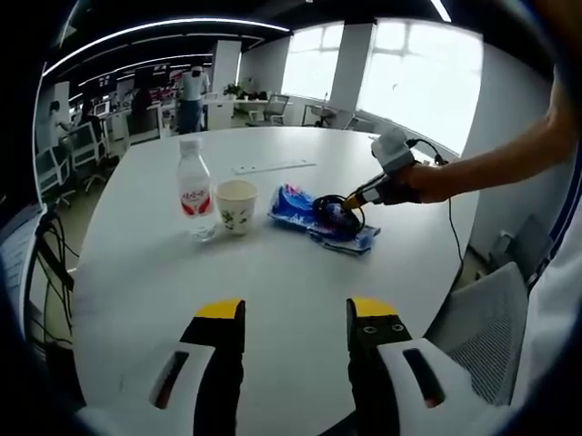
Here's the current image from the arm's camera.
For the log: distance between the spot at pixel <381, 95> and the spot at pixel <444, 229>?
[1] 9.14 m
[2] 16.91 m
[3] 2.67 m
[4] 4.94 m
[3] 2.67 m

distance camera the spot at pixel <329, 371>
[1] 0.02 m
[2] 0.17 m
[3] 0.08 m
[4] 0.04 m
[2] 0.17 m

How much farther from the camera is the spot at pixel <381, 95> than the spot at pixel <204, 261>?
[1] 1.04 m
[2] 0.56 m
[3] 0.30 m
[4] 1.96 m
[4] 1.96 m

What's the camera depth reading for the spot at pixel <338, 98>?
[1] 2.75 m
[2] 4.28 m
[1] 2.75 m

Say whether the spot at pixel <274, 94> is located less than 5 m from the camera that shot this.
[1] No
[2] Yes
[2] Yes

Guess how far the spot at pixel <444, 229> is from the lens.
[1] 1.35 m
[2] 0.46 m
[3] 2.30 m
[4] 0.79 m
[2] 0.46 m

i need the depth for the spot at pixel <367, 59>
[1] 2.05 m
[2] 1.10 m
[1] 2.05 m

